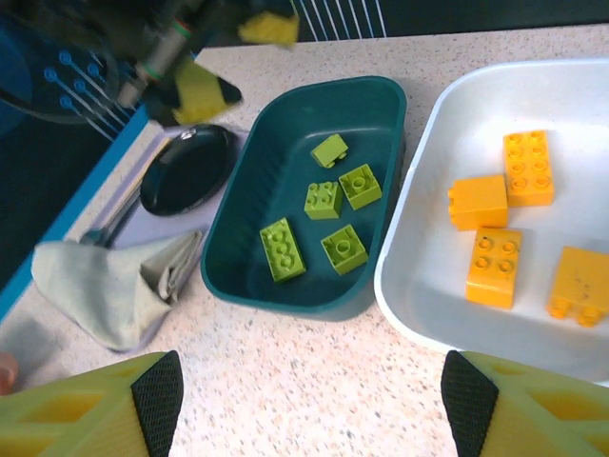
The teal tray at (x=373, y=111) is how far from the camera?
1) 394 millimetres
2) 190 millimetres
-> 1
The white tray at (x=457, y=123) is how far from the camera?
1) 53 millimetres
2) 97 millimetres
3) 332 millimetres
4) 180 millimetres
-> 3
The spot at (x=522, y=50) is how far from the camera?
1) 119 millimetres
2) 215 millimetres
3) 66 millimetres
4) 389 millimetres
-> 4
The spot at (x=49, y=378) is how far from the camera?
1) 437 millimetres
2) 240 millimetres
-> 1
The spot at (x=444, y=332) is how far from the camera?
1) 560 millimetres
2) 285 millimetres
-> 2
